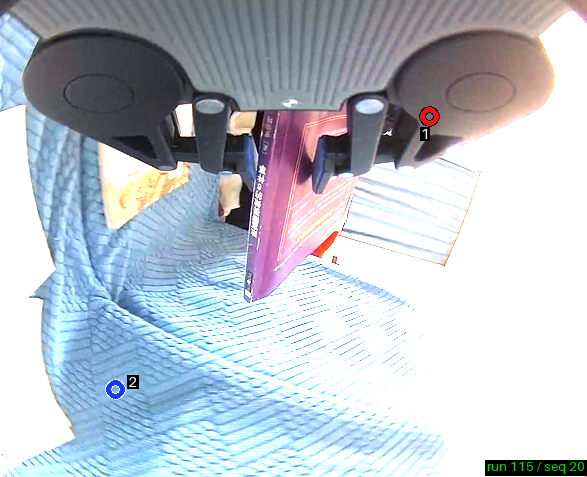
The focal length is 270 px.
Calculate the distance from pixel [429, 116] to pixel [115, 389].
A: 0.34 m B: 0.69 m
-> A
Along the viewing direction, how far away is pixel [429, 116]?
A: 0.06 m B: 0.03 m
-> A
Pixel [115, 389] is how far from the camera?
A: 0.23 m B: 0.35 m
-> A
